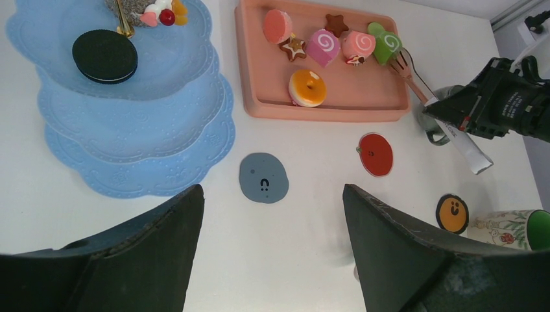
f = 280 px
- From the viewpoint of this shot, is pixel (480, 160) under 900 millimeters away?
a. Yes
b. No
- a.
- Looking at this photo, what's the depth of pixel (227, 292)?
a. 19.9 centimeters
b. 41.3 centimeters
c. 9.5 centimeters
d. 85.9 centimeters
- b.
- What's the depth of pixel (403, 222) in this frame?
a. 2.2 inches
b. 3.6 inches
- b.
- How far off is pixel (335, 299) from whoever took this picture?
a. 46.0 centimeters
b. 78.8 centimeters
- a.
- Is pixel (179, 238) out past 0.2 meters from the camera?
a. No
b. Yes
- a.
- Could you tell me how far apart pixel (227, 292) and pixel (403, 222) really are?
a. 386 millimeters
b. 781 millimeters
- a.
